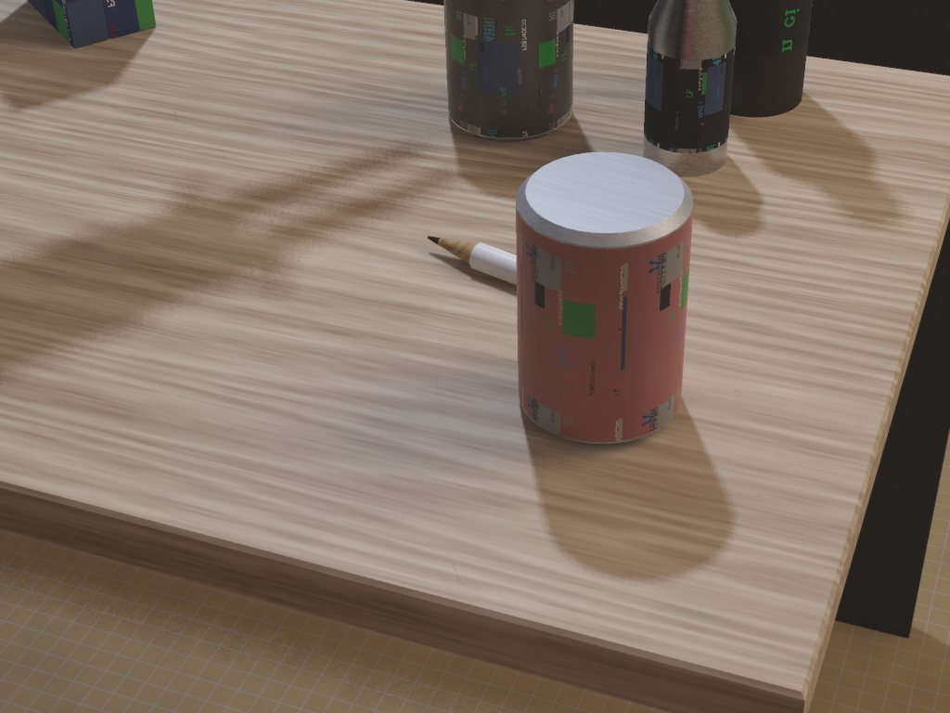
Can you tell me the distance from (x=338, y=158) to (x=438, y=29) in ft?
0.58

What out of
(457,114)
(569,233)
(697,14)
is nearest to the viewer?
(569,233)

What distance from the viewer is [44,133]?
94.7 centimetres

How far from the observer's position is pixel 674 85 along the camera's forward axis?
2.802ft

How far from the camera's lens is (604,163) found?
679 millimetres

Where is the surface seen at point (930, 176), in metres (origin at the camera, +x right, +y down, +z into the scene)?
(0.252, -0.099, 0.878)

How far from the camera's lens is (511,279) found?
31.37 inches

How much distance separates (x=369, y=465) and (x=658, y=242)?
16.1cm

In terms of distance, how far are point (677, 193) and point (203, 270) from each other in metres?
0.28

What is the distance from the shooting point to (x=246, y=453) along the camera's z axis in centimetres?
70.2

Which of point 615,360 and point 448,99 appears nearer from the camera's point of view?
point 615,360

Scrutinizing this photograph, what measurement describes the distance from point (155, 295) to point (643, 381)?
0.27m

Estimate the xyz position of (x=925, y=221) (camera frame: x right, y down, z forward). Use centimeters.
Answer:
(23.9, -7.2, 84.1)

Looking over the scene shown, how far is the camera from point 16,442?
71.3cm

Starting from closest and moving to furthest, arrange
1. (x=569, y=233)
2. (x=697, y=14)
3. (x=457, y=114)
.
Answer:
(x=569, y=233) < (x=697, y=14) < (x=457, y=114)

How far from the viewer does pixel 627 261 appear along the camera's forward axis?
0.64 m

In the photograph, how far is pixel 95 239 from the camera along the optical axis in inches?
33.42

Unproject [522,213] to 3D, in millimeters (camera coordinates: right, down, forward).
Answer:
(20, -59, 655)

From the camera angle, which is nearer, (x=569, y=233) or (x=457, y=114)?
(x=569, y=233)

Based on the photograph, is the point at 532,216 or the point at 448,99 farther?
the point at 448,99

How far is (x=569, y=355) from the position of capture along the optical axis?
67.0 centimetres

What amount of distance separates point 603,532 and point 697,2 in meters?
0.32

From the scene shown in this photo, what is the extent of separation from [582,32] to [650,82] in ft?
0.61
